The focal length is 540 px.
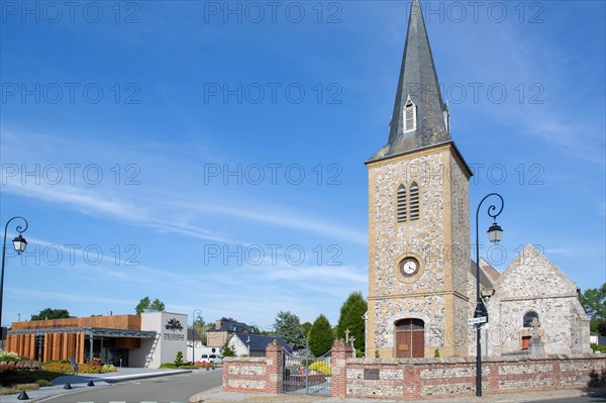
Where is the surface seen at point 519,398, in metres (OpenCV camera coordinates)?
(7.48, 6.80, 18.67)

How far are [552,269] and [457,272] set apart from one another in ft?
25.4

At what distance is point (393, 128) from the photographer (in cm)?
3325

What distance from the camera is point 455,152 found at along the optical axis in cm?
3052

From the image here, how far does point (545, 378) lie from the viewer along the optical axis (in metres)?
21.4

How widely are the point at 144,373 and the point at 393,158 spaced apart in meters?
24.0

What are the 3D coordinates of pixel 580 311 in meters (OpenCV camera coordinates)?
(15.97, 6.34, 31.12)

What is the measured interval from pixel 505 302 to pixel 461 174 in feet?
27.4

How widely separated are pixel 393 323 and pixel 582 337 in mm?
11187

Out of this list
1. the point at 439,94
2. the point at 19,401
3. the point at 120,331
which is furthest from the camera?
the point at 120,331

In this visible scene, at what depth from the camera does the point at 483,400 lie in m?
17.9

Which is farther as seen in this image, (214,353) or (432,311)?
(214,353)

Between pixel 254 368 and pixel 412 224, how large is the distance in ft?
41.0

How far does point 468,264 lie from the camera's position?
31125 millimetres

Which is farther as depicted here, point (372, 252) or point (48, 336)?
point (48, 336)

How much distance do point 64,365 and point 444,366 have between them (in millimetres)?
30574

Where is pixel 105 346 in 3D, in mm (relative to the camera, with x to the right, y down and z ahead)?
(-18325, 13498, 50156)

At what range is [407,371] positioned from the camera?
18391mm

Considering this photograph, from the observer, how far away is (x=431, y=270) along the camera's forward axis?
28.5m

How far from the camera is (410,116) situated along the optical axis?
32.4 meters

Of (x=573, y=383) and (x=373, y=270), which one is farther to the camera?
(x=373, y=270)

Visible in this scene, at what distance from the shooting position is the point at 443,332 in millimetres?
27016

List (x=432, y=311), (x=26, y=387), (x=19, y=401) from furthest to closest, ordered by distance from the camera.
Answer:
1. (x=432, y=311)
2. (x=26, y=387)
3. (x=19, y=401)
